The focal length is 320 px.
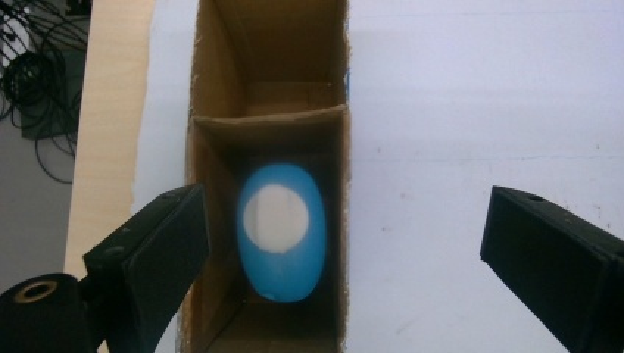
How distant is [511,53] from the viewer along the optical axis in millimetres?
381

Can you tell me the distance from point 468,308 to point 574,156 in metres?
0.21

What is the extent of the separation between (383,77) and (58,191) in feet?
3.88

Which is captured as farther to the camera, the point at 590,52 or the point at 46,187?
the point at 46,187

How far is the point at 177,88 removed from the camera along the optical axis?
1.241ft

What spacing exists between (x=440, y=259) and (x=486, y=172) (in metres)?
0.11

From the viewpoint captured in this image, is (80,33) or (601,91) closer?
(601,91)

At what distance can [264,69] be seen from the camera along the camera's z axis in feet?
1.06

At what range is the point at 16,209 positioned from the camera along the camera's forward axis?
106.6 cm

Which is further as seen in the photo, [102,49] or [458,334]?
[102,49]

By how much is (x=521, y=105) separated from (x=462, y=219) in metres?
0.15

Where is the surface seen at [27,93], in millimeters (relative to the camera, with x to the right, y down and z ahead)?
(-1013, -297, 1127)

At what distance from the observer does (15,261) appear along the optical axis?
1034mm

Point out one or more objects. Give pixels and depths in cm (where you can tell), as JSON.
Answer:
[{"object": "box", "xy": [221, 66], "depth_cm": 24.1}, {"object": "blue bottle", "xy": [284, 233]}]

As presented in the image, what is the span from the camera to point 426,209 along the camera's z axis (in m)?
0.35

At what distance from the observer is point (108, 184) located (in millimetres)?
364

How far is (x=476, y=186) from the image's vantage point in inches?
13.93

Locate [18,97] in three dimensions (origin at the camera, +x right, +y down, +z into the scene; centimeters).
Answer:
(-104.2, -28.1, 112.6)
